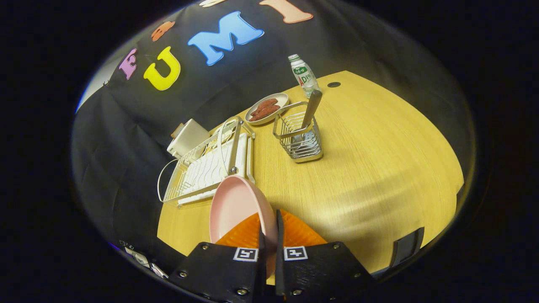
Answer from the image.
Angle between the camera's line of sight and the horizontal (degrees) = 35
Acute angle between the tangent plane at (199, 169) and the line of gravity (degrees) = 81
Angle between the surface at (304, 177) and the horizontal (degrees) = 0
